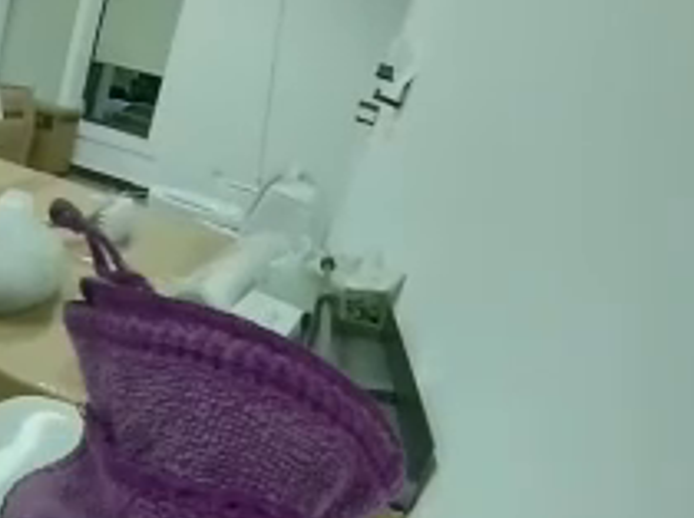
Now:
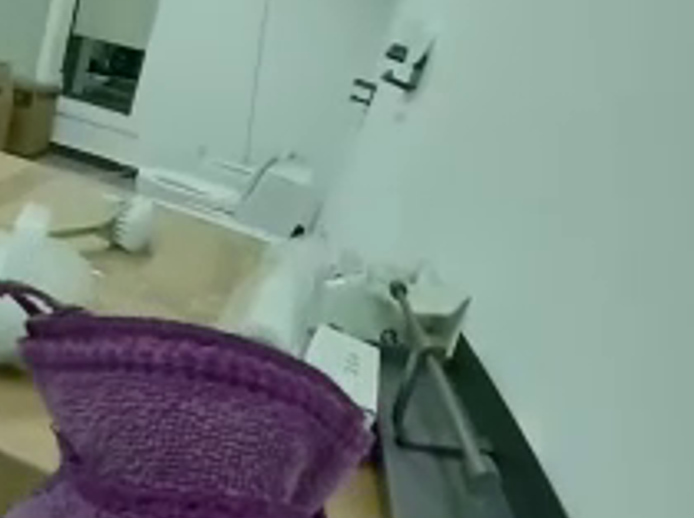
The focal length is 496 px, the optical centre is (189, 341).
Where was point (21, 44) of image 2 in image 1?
[44, 70]
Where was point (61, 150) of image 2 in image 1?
[80, 171]
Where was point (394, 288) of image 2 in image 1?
[324, 262]
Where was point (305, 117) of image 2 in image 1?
[314, 138]
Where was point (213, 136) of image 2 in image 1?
[226, 158]
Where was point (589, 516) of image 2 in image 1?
[452, 435]
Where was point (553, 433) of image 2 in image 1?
[438, 369]
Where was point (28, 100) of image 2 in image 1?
[49, 123]
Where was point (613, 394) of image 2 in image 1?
[476, 325]
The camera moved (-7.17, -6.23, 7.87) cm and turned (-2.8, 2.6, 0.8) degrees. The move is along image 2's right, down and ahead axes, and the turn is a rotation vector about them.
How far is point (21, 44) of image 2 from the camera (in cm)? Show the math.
Match in image 1: (44, 70)
Lens distortion: too large to triangulate
Depth ≈ 345.4 cm
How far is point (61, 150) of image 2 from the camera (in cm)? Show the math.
Match in image 1: (80, 171)
Lens distortion: too large to triangulate
Depth ≈ 367.8 cm
